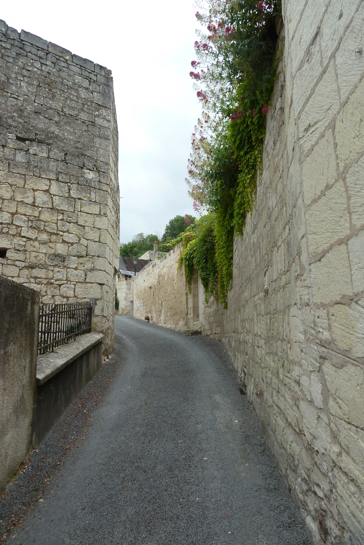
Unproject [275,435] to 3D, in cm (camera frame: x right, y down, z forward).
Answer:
(83, 145, 290)

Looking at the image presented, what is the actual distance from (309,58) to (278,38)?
147 cm

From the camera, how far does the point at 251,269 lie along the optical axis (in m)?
4.52

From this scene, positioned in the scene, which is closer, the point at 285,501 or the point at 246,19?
the point at 285,501

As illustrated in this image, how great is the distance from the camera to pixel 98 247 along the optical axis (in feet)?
20.6

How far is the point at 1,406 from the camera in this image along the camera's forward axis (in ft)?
7.99

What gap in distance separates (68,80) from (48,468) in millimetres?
6470

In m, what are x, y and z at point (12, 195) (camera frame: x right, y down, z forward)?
(-2.89, -1.32, 5.58)

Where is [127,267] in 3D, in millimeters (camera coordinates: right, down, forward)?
(-5833, -551, 35188)

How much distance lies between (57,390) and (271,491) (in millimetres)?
2411

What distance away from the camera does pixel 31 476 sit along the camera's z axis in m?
2.69

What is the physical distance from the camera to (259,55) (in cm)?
312

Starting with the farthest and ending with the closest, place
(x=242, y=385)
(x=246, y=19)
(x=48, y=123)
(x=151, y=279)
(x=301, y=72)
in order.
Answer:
(x=151, y=279) > (x=48, y=123) > (x=242, y=385) > (x=246, y=19) > (x=301, y=72)

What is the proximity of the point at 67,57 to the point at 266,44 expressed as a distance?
4786 millimetres

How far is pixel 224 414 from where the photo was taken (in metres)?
4.02

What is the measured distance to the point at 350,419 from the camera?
4.75 ft

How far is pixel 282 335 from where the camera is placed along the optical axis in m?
2.81

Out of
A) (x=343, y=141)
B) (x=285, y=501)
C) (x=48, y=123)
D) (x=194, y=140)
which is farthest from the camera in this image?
(x=194, y=140)

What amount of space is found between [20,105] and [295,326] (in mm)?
5974

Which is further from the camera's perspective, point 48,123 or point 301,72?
point 48,123

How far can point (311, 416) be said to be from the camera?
199 cm

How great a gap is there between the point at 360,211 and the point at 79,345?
4.17m

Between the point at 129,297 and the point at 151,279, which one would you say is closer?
the point at 151,279
